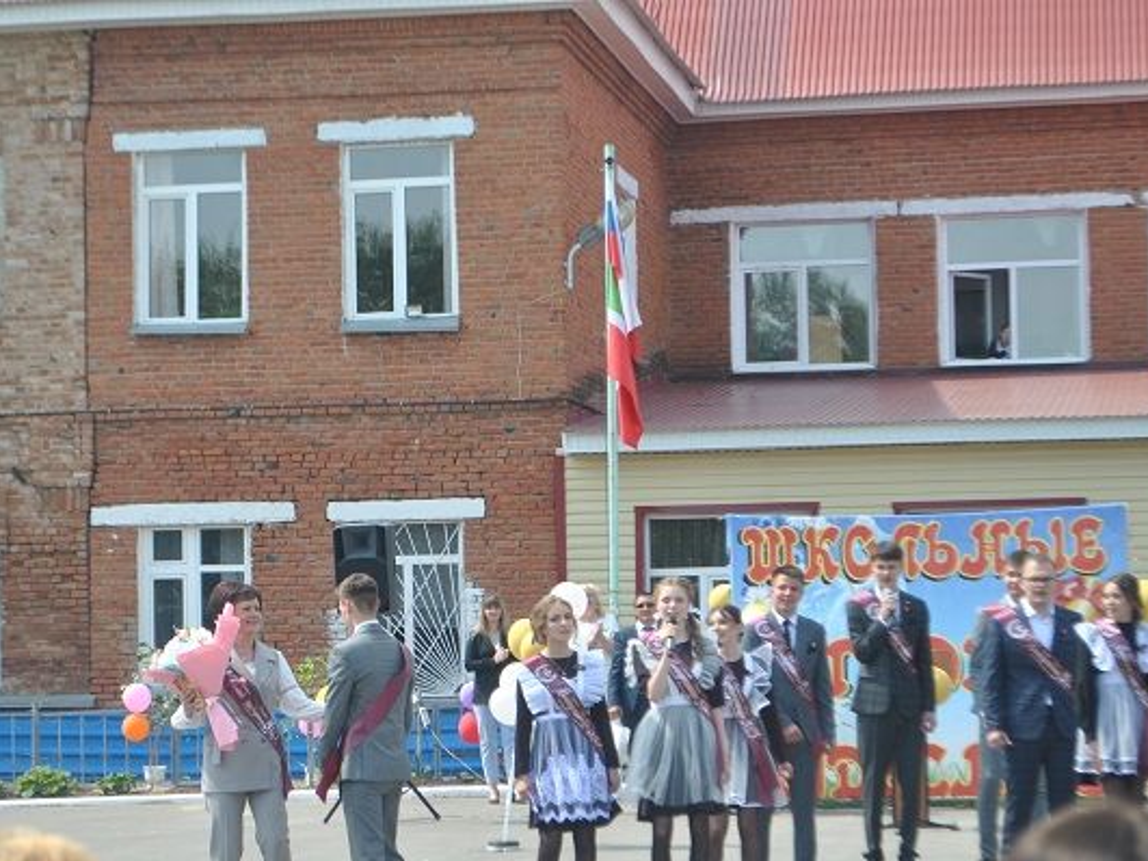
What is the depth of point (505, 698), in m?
17.344
